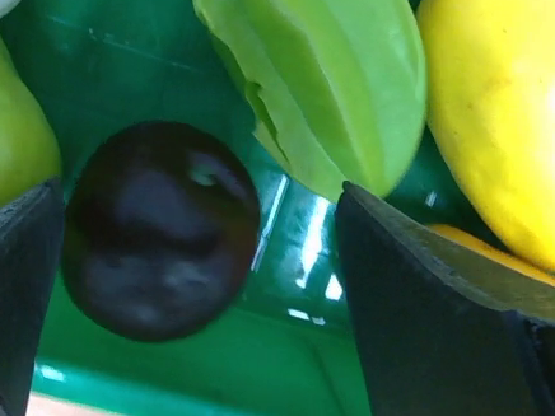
Prompt: Do the gripper's fingertips sit within 20 cm of the yellow fruit @ (535, 85), measured in a straight line?
[A] Yes
[B] No
Response: A

Prompt: Keeping the ridged green fruit @ (313, 41) where it is, which way must the dark round fruit @ (159, 225) be moved to reach it, right or left?
[A] left
[B] right
Response: B

Prompt: Up or down in the image: which way must the ridged green fruit @ (313, 41) move to reach the dark round fruit @ (159, 225)?
[A] up
[B] down
Response: B

Prompt: If the gripper moves 4.4 cm forward, will its fingertips overshoot the ridged green fruit @ (313, 41)?
[A] No
[B] Yes
Response: B

